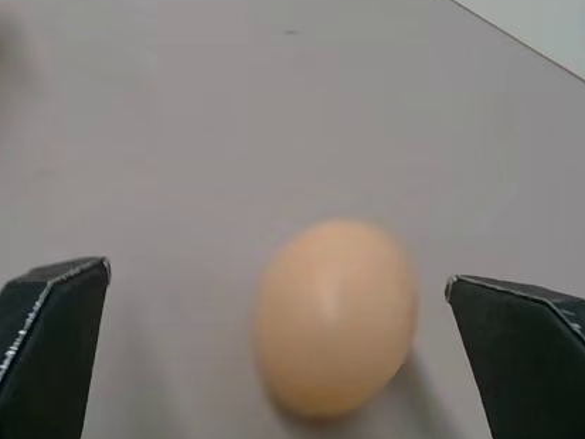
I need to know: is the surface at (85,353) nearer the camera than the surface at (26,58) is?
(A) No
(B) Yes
(B)
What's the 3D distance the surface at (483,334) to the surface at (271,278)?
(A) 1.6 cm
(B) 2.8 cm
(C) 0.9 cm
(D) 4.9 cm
(D)
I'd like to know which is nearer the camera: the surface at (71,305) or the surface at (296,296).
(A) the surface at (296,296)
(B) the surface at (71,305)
(B)
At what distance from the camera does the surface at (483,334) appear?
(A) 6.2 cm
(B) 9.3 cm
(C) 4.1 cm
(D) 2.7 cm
(B)
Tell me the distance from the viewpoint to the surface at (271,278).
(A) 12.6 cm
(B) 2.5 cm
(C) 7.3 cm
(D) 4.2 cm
(A)
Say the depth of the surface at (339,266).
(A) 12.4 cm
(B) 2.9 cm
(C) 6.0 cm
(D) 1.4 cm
(A)
